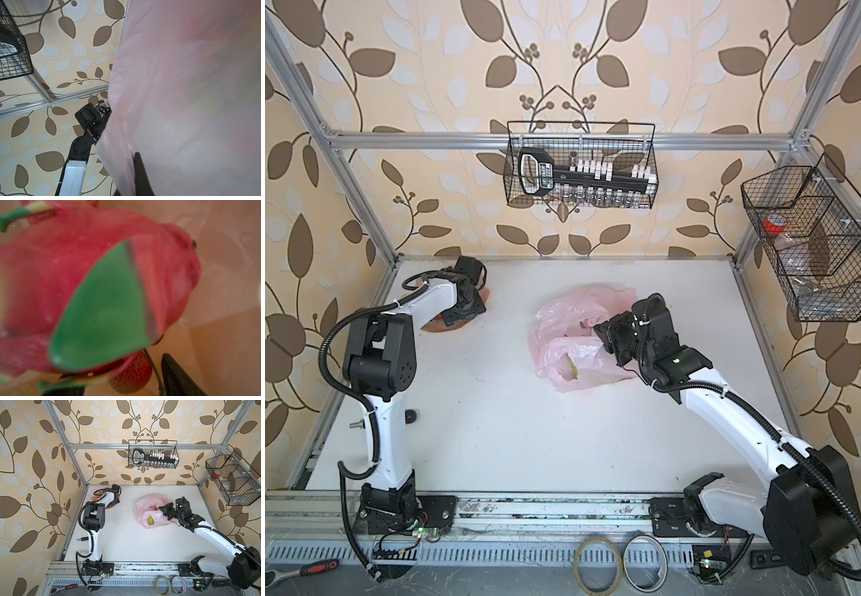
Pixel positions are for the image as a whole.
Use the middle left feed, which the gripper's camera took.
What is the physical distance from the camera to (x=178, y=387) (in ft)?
0.225

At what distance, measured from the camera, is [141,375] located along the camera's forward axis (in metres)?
0.076

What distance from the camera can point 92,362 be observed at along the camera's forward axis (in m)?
0.066

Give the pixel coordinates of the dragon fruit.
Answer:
[71,276]

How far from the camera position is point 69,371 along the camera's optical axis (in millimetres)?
65

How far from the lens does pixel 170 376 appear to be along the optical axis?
0.079 metres

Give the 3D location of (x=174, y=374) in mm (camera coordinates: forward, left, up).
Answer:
(73, -28, -47)

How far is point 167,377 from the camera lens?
0.085 metres

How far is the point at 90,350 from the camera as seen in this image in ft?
0.222

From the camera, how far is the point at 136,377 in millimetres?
76
